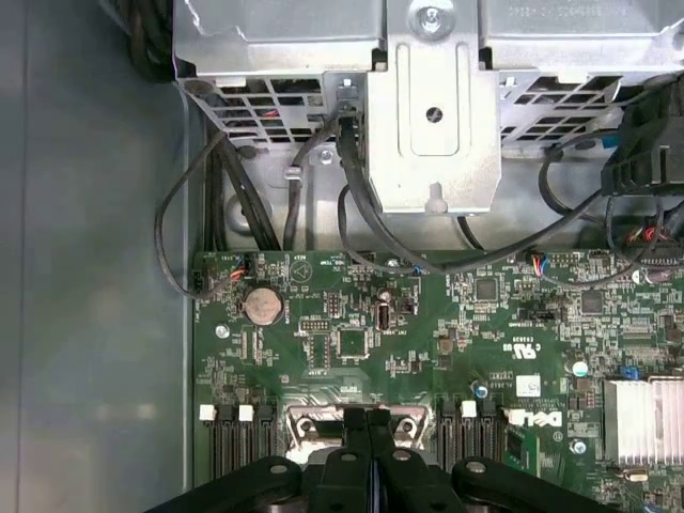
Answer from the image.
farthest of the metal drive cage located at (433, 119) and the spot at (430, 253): The spot at (430, 253)
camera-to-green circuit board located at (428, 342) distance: 23.3 cm
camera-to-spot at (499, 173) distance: 15.4 cm
